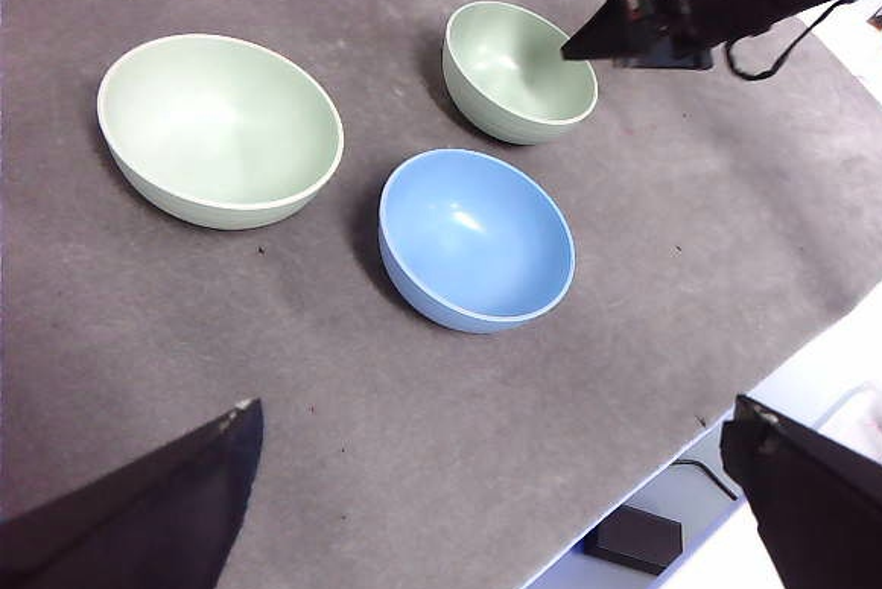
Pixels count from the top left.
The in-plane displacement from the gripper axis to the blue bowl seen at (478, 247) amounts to 14 mm left and 82 mm down.
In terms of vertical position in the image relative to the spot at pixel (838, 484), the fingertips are further up.
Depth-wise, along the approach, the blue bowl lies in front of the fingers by 371 mm.
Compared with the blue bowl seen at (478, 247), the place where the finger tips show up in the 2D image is lower.
